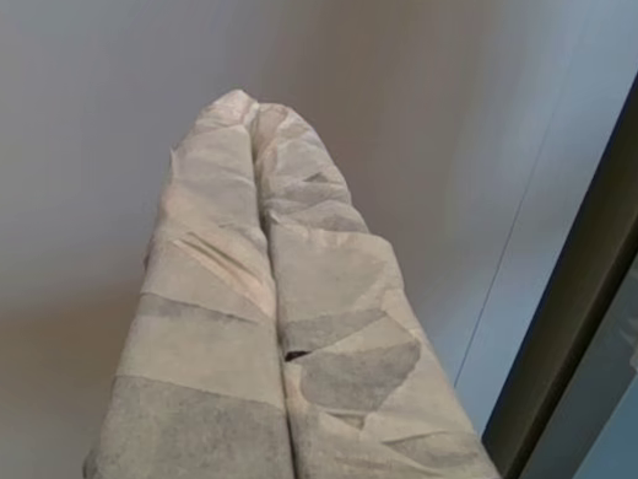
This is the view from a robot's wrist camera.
**Question:** Is point (414, 259) nearer to the camera than point (600, 224), or the other way round?
**Answer:** Point (414, 259)

**Question:** distance from point (438, 181) to point (44, 33)? Round it.
**Answer:** 31 cm

**Question:** If I'm looking through this camera, how far away is point (91, 64)? Round it.
**Answer:** 36 cm

**Question:** Camera distance of point (360, 151)? Round it.
**Answer:** 49 cm

**Question:** What is the true 3D distance from point (91, 64) to point (600, 224)? Round it.
**Answer:** 50 cm

**Question:** Tell me how far it is between point (10, 186) and point (360, 151). Round it.
**Answer:** 21 cm

**Question:** Tell me the distance from the camera to point (438, 181). Round it.
**Answer:** 56 cm

